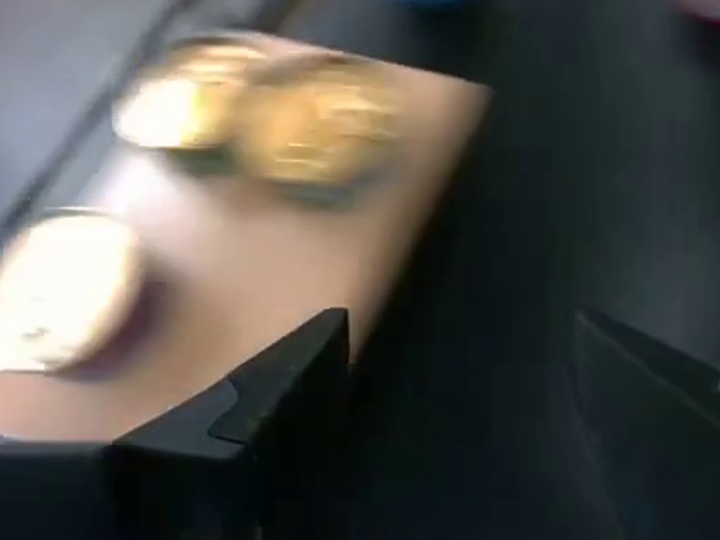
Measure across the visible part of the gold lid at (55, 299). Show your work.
Real size ≈ 8.4 cm
Opposite edges: (23, 371), (95, 212)
Apparent size = √((95 - 23)² + (371 - 212)²) = 175 px
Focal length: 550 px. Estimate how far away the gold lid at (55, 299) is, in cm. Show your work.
Depth = focal length × real size / apparent size = 550 × 8.4 / 175 = 26.4 cm
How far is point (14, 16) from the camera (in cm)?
212.7
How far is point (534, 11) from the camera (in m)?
0.394
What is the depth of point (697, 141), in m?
0.321
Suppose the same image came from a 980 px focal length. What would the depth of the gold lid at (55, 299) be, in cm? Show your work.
Depth = focal length × real size / apparent size = 980 × 8.4 / 175 = 47.0 cm
